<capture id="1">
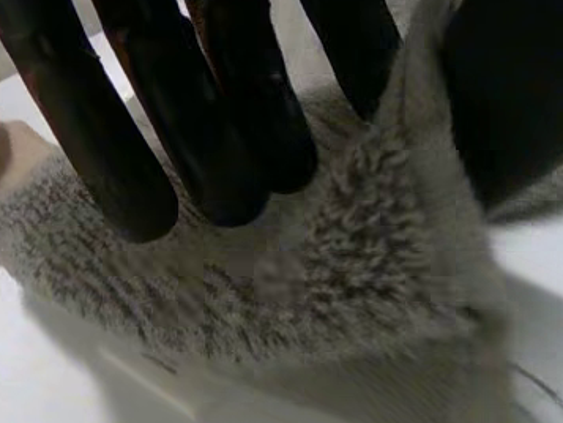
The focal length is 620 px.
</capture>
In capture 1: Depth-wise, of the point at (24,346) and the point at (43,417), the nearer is the point at (43,417).
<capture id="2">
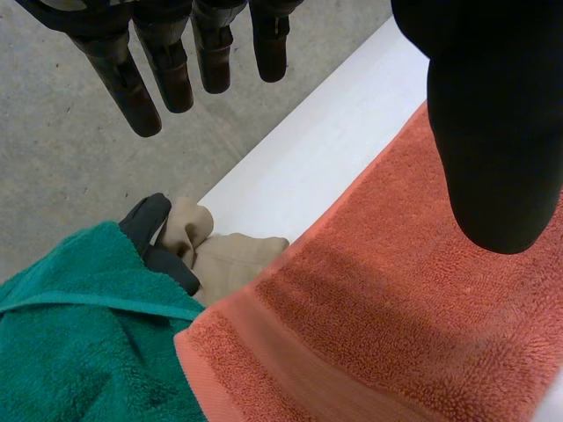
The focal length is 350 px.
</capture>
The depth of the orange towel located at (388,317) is 21 cm.
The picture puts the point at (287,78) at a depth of 74 cm.
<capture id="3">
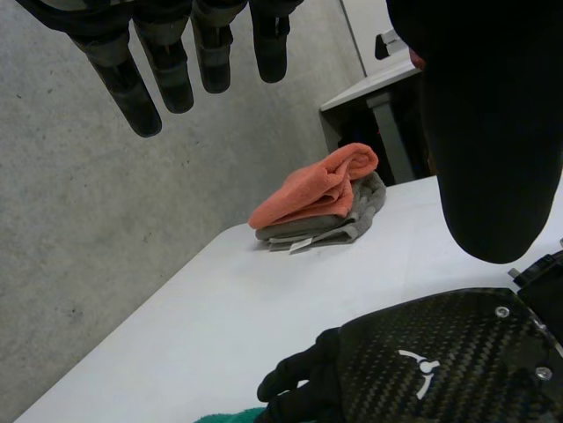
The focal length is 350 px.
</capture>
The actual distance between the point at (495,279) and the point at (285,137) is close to 111 cm.
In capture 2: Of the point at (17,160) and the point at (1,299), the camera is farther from the point at (17,160).
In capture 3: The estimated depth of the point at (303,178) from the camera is 58 cm.
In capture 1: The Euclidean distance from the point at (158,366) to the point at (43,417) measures 3 cm.
